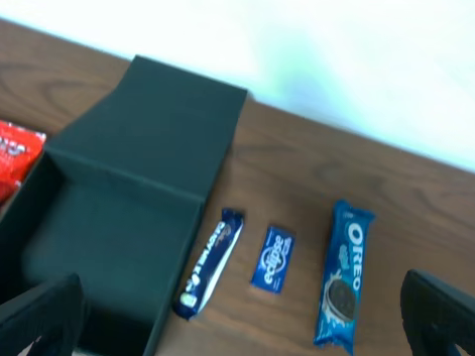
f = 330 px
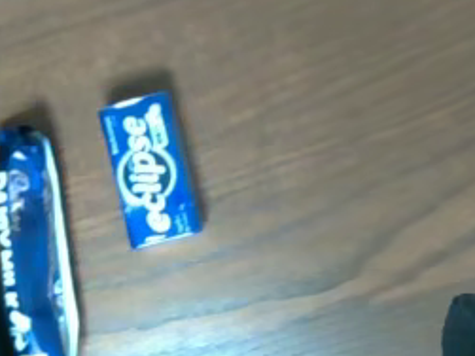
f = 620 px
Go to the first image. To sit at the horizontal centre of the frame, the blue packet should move left.
